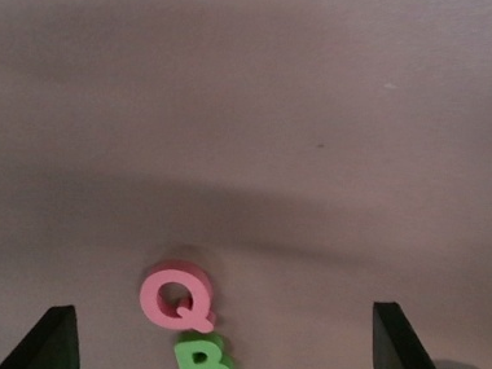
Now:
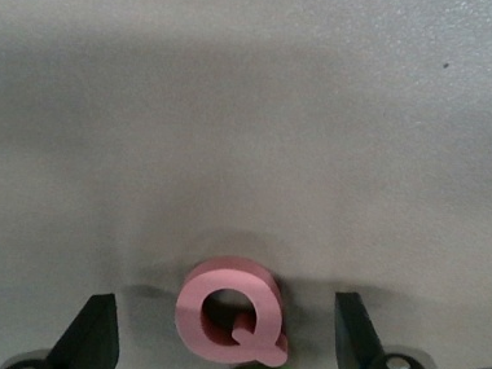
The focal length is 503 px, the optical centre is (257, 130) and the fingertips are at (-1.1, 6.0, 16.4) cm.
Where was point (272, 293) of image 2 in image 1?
[204, 286]
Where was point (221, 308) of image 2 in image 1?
[170, 292]
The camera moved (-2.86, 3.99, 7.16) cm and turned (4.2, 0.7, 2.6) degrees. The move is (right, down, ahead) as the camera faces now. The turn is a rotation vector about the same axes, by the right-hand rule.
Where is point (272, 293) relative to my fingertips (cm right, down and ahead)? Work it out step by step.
Match in image 1: (204, 286)
Lens distortion: small
With the camera's turn undone = (204, 286) rotated by (-4.2, -0.7, -2.6) degrees = (204, 330)
Disparity in x = 204 - 272 = -68 px
Pixels from centre = 204 - 257 = -53 px
Depth = (focal length * move right - pixels from centre * move ahead) / disparity = (503 * (-2.86) - (-53) * 7.16) / (-68) = (-1438.58 - (-379.48)) / (-68) = -1059.1 / (-68) = 15.6 cm
Right of the camera = (x - centre x) * depth / focal length = (272 - 257) * 15.6 / 503 = 0.5 cm
Down from the camera = (y - centre y) * depth / focal length = (293 - 130) * 15.6 / 503 = 5.1 cm
Offset = (right, down, depth) - fingertips = (0.5, 5.1, 15.6) - (-1.1, 6.0, 16.4) = (1.6, -0.9, -0.8) cm
Between the fingers? yes
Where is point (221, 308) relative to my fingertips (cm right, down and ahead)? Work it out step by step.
Match in image 1: (170, 292)
Lens distortion: small
With the camera's turn undone = (170, 292) rotated by (-4.2, -0.7, -2.6) degrees = (170, 338)
Disparity in x = 170 - 221 = -51 px
Pixels from centre = 170 - 257 = -87 px
Depth = (focal length * move right - pixels from centre * move ahead) / disparity = (503 * (-2.86) - (-87) * 7.16) / (-51) = (-1438.58 - (-622.92)) / (-51) = -815.66 / (-51) = 16.0 cm
Right of the camera = (x - centre x) * depth / focal length = (221 - 257) * 16.0 / 503 = -1.1 cm
Down from the camera = (y - centre y) * depth / focal length = (308 - 130) * 16.0 / 503 = 5.7 cm
Offset = (right, down, depth) - fingertips = (-1.1, 5.7, 16.0) - (-1.1, 6.0, 16.4) = (0.0, -0.3, -0.4) cm
Between the fingers? yes
